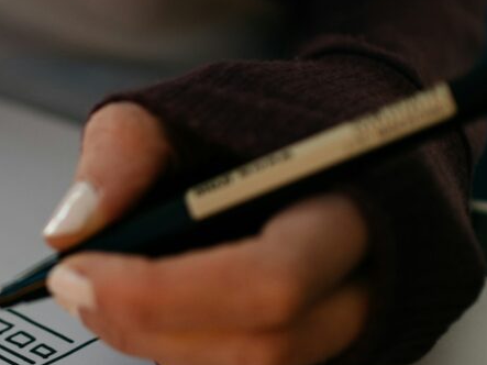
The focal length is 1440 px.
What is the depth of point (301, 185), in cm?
34.3
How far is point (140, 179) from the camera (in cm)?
36.8
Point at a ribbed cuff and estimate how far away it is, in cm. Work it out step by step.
Position in the image: (386, 190)
Edge pixels: (236, 62), (456, 314)
Size in pixels = √((456 - 236)² + (314 - 62)²) = 335 px
True size ≈ 8.5 cm
Depth = focal length · true size / size in pixels = 1440 · 8.5 / 335 = 36.5 cm
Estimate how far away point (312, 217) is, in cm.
33.7
